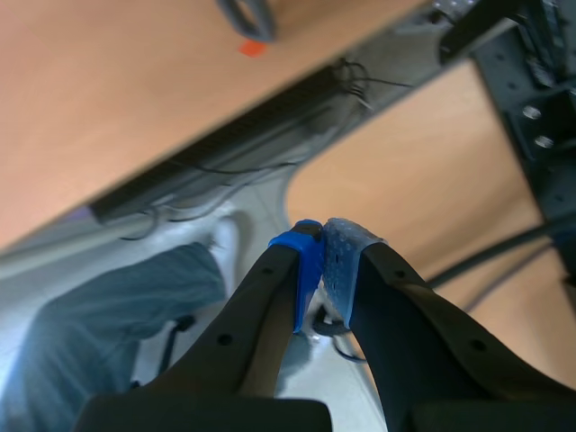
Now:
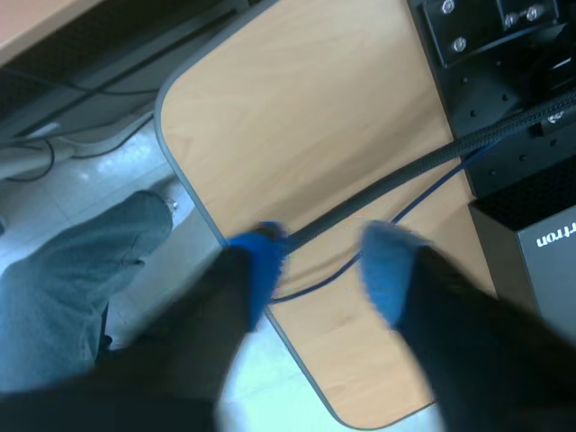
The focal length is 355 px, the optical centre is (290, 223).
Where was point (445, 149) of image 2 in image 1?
[534, 231]
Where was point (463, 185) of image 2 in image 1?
[555, 263]
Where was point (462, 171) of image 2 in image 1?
[553, 249]
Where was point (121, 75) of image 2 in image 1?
[233, 158]
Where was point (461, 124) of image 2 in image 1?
[549, 207]
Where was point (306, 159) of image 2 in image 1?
[403, 235]
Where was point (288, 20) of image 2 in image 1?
[392, 124]
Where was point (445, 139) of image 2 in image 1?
[534, 219]
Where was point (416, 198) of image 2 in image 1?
[506, 273]
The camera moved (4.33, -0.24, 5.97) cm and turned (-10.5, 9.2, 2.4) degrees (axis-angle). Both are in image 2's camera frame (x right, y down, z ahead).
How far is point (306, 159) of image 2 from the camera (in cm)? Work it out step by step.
Same point in image 1: (403, 235)
Lens distortion: small
Corrected for the turn = (403, 235) rotated by (10.5, -9.2, -2.4) degrees = (343, 167)
Parallax in x = 343 - 306 = 37 px
Pixels from centre = 343 - 290 = 53 px
Depth = (focal length · move right - pixels from centre · move ahead) / parallax = (355 · 4.33 - 53 · 5.97) / 37 = (1537.15 - 316.41) / 37 = 1220.74 / 37 = 33.0 cm
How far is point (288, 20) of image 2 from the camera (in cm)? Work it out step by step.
Same point in image 1: (392, 124)
Lens distortion: small
Corrected for the turn = (392, 124) rotated by (10.5, -9.2, -2.4) degrees = (332, 51)
Parallax in x = 332 - 288 = 44 px
Pixels from centre = 332 - 290 = 42 px
Depth = (focal length · move right - pixels from centre · move ahead) / parallax = (355 · 4.33 - 42 · 5.97) / 44 = (1537.15 - 250.74) / 44 = 1286.41 / 44 = 29.2 cm
